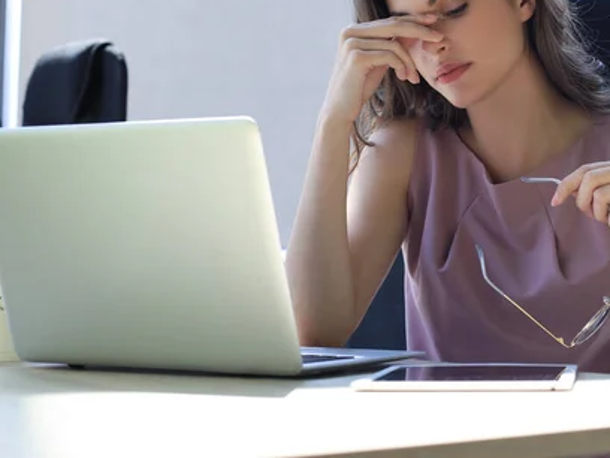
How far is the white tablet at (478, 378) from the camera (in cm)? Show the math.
Opposite edges: (359, 379), (576, 379)
Actual size ≈ 19.5 cm
Apparent size = 576 - 359 = 217 px
Focal length ≈ 2140 px
Depth = focal length * actual size / apparent size = 2140 * 19.5 / 217 = 192.3 cm
